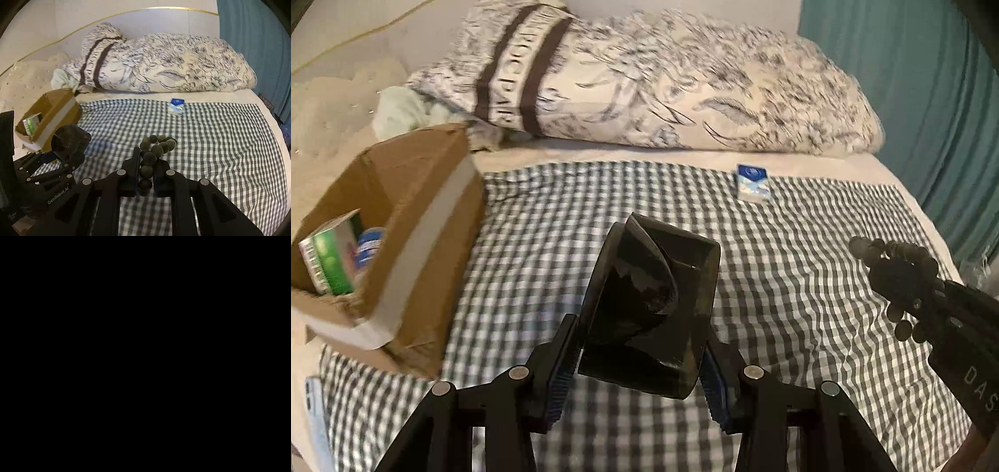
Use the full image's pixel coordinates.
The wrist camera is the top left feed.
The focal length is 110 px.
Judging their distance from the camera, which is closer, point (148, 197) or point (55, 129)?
point (148, 197)

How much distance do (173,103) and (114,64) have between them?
0.315m

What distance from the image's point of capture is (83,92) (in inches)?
24.94

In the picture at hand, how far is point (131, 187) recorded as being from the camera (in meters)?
0.065

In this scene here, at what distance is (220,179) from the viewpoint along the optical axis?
0.203 metres

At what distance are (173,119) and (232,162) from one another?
24.4 centimetres

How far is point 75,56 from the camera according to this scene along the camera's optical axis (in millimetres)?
1185

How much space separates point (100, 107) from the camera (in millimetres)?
472

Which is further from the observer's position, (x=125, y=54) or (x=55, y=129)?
(x=125, y=54)

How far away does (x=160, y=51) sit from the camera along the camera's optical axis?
465 mm

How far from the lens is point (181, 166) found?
25.3 centimetres

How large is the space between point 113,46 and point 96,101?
31.5cm

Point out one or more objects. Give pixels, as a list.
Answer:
- white headboard wall (127, 22)

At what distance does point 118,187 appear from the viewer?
63 millimetres

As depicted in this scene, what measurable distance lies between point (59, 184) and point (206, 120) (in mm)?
414

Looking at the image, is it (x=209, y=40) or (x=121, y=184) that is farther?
(x=209, y=40)

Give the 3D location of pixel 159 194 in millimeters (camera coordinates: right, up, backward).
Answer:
(9, -47, -62)

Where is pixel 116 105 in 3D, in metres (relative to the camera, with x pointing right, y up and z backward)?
(-0.128, 0.074, -0.480)
